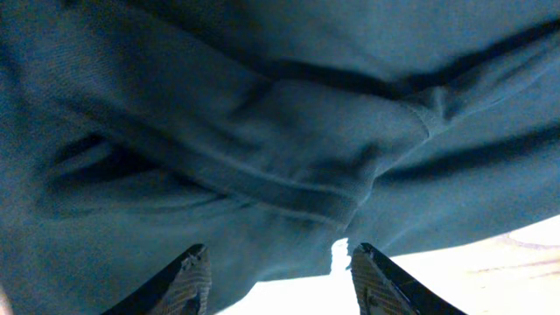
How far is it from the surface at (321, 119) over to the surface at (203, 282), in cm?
10.2 centimeters
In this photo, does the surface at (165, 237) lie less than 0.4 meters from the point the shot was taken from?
yes
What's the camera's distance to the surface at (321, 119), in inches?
6.2 inches
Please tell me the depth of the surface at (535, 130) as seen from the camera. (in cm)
18.5 centimeters
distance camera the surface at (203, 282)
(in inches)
3.6 inches
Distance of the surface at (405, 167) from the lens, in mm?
181 millimeters
